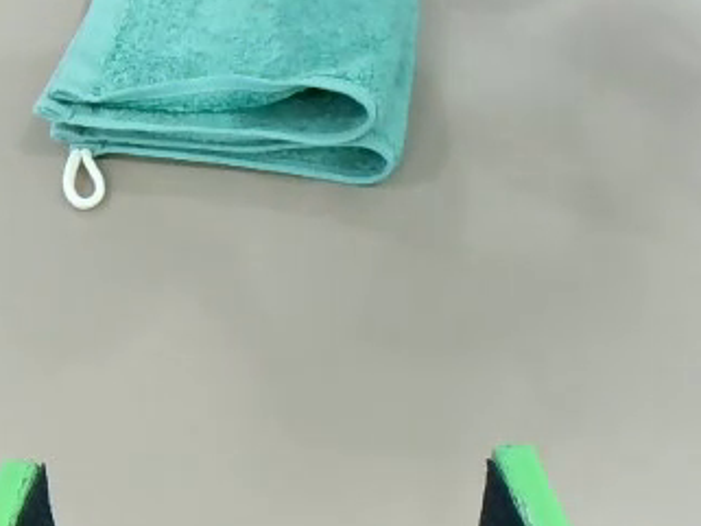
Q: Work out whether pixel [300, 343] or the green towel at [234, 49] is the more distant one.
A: The green towel at [234, 49].
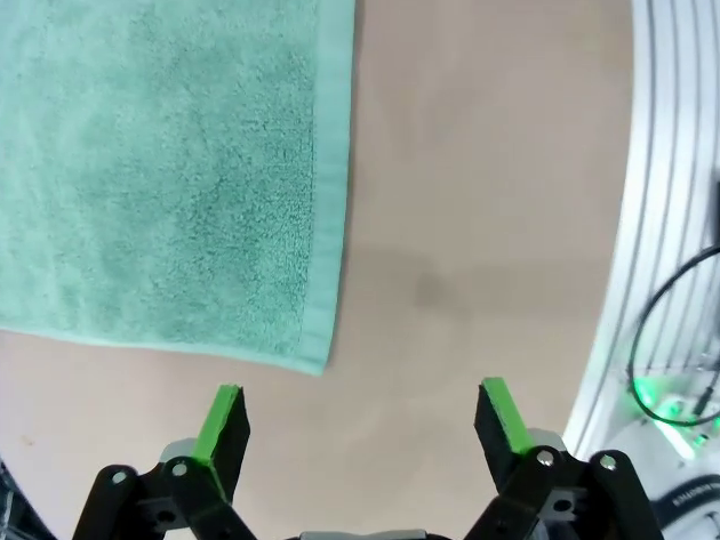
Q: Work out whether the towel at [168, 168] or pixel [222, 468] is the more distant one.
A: The towel at [168, 168].
